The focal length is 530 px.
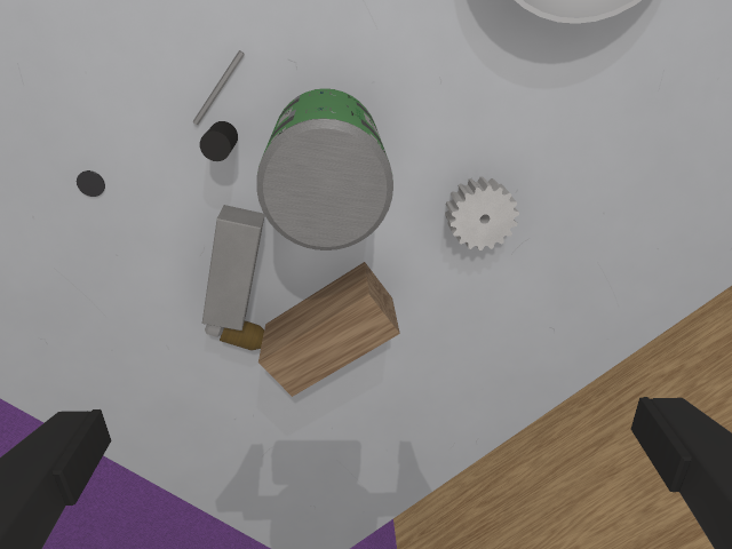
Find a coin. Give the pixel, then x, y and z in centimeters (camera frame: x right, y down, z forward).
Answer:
(90, 183), at (-19.9, -6.6, 37.9)

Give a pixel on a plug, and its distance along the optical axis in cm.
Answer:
(237,336), 42.5 cm

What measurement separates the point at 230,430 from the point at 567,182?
371mm

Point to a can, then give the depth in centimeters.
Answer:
(325, 172), 27.6 centimeters

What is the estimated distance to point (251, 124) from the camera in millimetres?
369

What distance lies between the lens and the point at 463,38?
1.154 ft

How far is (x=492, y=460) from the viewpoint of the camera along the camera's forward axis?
2.478ft

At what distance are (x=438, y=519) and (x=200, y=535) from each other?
1532mm

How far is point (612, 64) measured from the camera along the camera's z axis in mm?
366

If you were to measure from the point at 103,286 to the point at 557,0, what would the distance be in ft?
1.27

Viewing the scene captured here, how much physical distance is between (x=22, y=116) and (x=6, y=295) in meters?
0.15

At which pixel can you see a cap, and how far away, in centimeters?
(219, 141), 34.2 centimeters

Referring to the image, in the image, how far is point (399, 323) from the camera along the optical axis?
454 millimetres

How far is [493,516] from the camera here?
2.275ft

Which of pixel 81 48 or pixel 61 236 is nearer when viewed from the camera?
pixel 81 48

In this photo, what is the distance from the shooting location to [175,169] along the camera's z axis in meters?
0.38

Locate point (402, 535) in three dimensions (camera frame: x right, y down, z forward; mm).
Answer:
(54, 392, 787)

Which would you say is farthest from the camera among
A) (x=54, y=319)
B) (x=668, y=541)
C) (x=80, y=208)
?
(x=668, y=541)

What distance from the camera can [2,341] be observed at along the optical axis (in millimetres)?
438

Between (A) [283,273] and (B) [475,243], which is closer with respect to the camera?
(B) [475,243]

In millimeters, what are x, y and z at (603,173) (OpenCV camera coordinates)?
(182, -78, 402)

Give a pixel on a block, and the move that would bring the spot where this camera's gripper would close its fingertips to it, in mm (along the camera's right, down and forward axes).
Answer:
[328,329], offset (-28, 12, 285)

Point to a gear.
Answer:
(482, 213)
